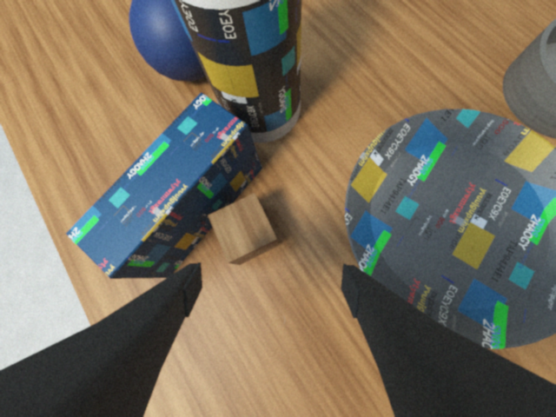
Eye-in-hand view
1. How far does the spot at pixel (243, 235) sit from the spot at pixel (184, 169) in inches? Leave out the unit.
2
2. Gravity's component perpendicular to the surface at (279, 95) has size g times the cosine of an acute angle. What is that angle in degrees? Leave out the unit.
90
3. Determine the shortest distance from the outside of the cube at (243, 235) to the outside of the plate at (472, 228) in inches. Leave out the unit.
2
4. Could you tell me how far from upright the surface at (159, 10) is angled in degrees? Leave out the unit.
66
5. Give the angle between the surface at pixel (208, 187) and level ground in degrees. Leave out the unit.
90
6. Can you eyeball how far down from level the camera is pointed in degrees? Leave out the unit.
75
